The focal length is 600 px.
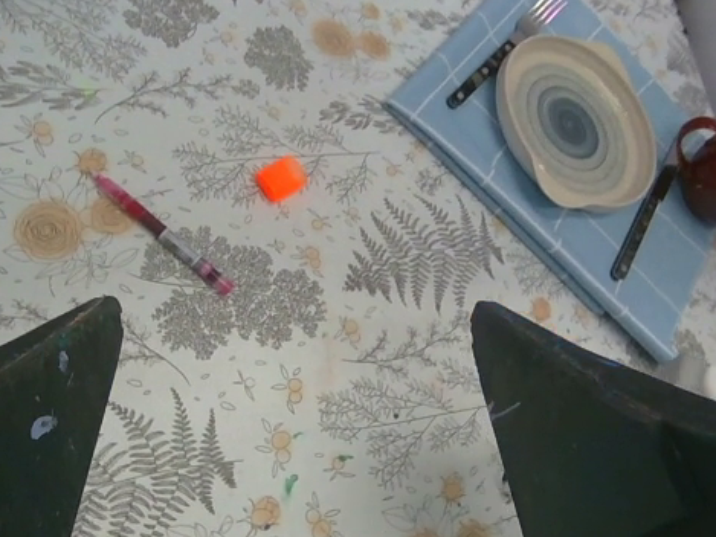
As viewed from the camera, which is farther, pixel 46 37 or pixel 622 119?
pixel 622 119

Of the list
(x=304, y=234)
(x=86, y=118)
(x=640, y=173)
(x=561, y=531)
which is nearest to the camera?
(x=561, y=531)

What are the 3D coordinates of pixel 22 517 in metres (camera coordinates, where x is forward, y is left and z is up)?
(0.096, 0.056, -0.042)

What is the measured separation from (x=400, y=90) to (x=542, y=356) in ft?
1.43

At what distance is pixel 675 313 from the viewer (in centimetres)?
59.5

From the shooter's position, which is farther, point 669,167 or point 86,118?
point 669,167

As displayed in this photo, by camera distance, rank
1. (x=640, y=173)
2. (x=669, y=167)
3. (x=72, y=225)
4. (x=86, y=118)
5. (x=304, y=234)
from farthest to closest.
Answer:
(x=669, y=167) → (x=640, y=173) → (x=304, y=234) → (x=86, y=118) → (x=72, y=225)

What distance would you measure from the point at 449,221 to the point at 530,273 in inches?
3.43

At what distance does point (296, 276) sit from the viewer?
0.42 meters

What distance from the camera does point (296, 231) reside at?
436 millimetres

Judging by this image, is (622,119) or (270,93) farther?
(622,119)

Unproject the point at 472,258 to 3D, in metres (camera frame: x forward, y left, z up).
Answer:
(0.504, -0.093, 0.009)

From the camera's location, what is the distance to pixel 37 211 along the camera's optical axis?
35.5cm

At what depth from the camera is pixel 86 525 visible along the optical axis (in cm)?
32.1

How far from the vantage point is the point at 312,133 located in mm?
468

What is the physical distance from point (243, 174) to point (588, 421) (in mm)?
366

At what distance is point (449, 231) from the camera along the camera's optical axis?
502 millimetres

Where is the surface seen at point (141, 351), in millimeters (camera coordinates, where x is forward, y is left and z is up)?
(361, 134, -51)

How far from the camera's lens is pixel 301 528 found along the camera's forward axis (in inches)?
14.81

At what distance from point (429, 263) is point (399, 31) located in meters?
0.22

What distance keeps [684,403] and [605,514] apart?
2.0cm

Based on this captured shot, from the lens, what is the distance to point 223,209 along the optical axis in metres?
0.41

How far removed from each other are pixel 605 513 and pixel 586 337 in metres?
0.47
